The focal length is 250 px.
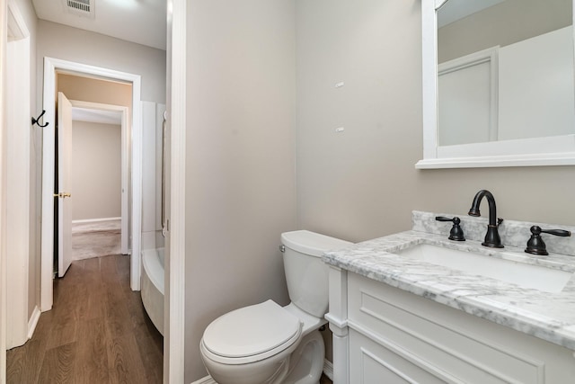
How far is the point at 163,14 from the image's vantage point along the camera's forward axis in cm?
214

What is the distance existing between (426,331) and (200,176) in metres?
1.17

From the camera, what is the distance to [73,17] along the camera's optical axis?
213 cm

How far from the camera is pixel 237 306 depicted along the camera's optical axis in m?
1.45

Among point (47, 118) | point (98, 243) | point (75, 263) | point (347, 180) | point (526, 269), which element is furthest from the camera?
point (98, 243)

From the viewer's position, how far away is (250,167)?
1506mm

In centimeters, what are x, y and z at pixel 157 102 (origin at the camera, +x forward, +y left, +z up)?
(264, 139, 95)

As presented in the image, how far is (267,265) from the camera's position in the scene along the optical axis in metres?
1.58

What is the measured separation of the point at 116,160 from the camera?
5844mm

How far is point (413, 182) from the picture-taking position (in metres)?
1.11

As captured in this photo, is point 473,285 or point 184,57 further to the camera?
point 184,57

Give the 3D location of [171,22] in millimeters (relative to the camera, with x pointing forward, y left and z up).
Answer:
(1233, 583, 846)

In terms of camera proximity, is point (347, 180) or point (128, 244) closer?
point (347, 180)

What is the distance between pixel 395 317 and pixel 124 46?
3.21 meters

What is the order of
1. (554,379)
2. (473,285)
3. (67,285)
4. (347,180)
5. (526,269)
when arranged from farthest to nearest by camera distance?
(67,285) → (347,180) → (526,269) → (473,285) → (554,379)

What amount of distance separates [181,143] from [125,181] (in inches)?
97.5

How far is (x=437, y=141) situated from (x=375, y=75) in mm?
474

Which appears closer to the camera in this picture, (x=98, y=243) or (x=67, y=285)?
(x=67, y=285)

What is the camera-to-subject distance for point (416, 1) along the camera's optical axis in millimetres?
1092

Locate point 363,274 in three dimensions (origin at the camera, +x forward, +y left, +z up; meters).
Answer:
(0.67, -0.21, -0.22)

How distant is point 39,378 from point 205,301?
1.12 metres

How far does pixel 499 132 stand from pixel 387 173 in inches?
17.1

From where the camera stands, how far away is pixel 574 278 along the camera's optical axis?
22.6 inches
